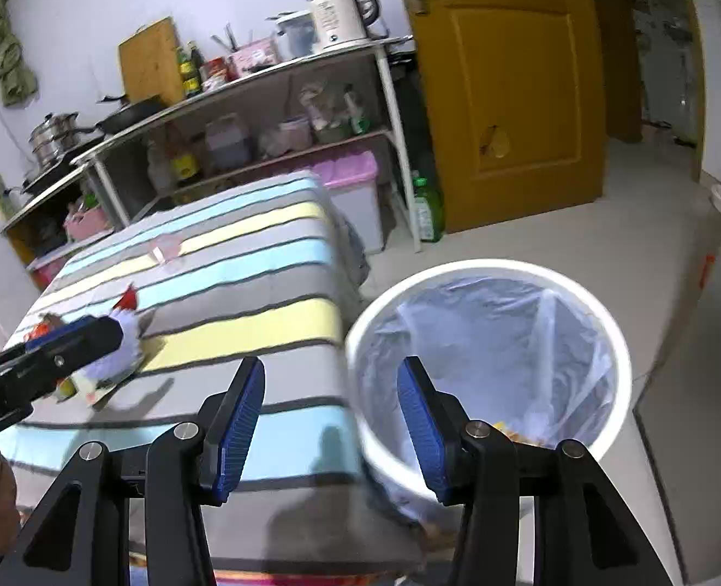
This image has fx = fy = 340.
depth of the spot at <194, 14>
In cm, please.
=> 90.0 centimetres
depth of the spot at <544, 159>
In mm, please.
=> 1096 millimetres
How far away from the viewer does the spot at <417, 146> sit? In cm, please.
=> 112.8 centimetres
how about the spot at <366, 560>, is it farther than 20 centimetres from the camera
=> no
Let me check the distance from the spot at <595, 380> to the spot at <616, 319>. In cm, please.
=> 77.5 centimetres
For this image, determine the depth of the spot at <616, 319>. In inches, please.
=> 30.5 inches
